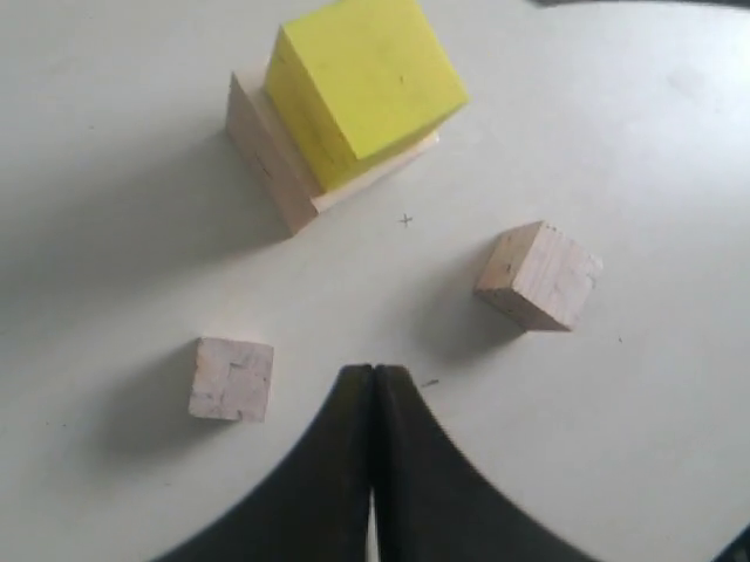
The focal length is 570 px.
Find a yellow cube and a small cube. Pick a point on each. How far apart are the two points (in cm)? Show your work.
Yellow cube: at (363, 81), depth ≈ 23.1 cm
Small cube: at (540, 275), depth ≈ 34.8 cm
Gap in the image plane ≈ 13.3 cm
Depth gap = 34.8 − 23.1 = 11.7 cm
Distance = √(gap in the image plane² + depth gap²) = √(13.3² + 11.7²) = 17.7 cm
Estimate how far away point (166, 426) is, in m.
0.322
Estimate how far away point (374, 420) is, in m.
0.096
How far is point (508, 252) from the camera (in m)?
0.372
